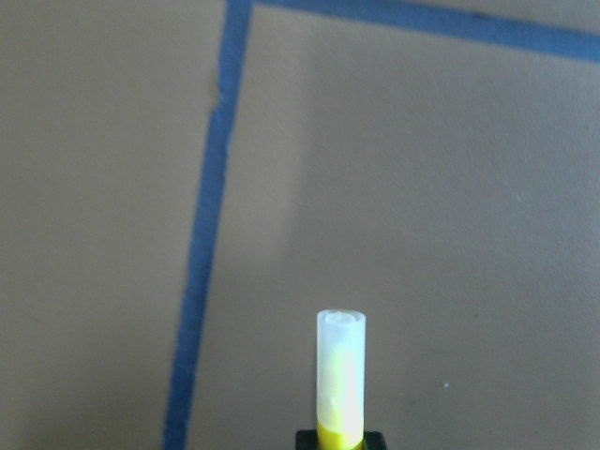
Estimate how far the surface at [50, 300] lies from the surface at [510, 215] in the physical scene. Report lengths in cm. Round it. Answer in a sentence. It comes to 19 cm.
What's the distance from my viewpoint to the surface at [510, 215] (cm)? Round it. Tell me briefly. About 17 cm.
So how far away from us is the surface at [525, 381] in this picture (cm)? Round it. Answer in a sentence. Its depth is about 17 cm.
How far is the surface at [45, 375] from me, looking through this camera (cm)? Round it. Answer in a sentence. The depth is 18 cm.
Distance of the surface at [50, 300] from the lens (cm)? Round it. Answer in a sentence. I'd say 18 cm.
What's the distance to the surface at [217, 362] from the camera position (cm)? Round it. Tell me briefly. 18 cm or so.
How far is the surface at [525, 381] from the surface at [236, 413] (cm)? Round it. Tell me briefly. About 12 cm, straight-line.
